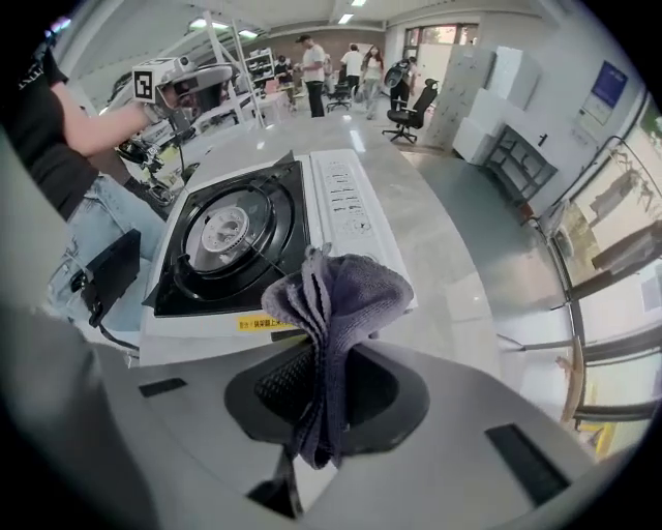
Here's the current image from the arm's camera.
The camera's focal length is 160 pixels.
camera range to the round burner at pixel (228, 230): 0.174 m
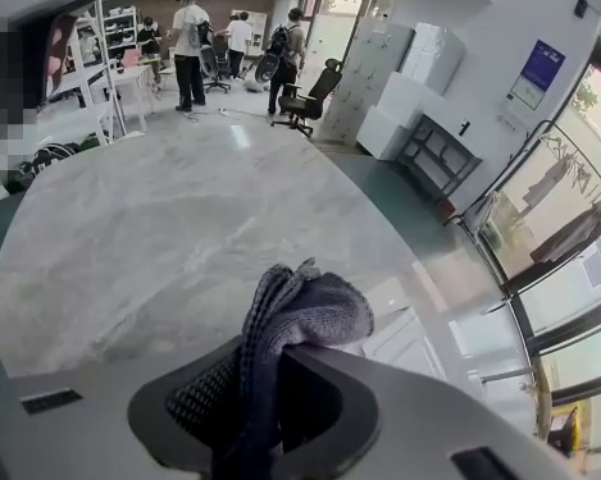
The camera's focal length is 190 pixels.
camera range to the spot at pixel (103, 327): 0.122 m
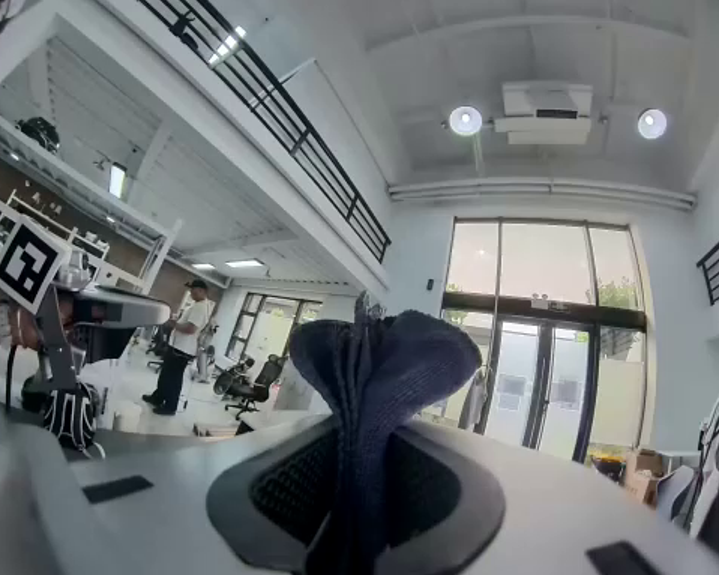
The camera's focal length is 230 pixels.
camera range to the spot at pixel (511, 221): 3.755 m
